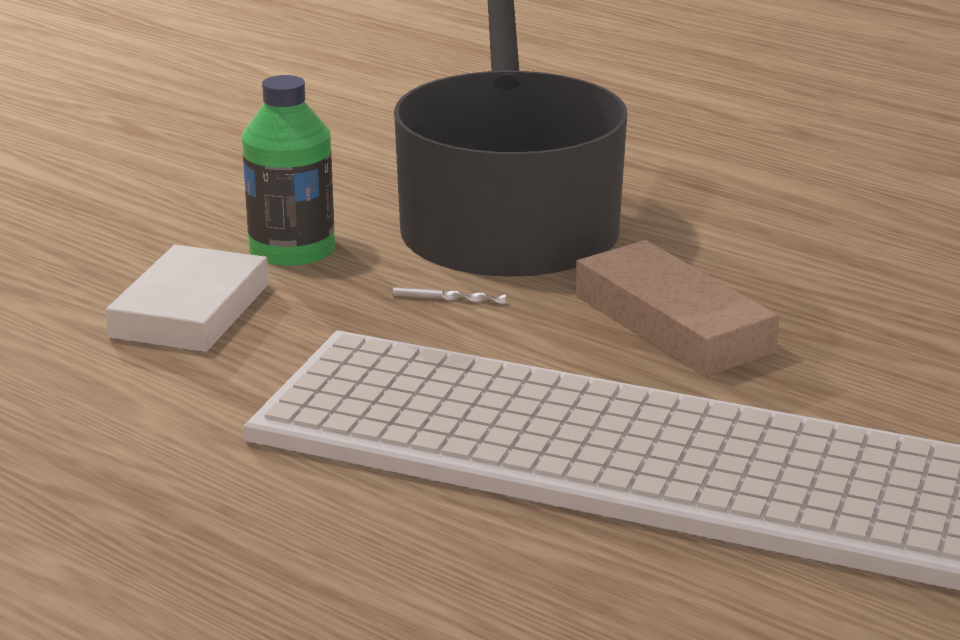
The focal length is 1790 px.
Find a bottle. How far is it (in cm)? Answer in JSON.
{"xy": [288, 177], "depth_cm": 125.9}
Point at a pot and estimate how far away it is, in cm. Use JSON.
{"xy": [509, 190], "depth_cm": 124.2}
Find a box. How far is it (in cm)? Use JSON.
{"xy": [677, 307], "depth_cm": 116.9}
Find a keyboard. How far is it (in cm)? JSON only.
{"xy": [628, 454], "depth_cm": 102.9}
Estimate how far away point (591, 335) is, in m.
1.195
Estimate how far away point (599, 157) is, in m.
1.259
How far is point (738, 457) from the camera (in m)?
1.026
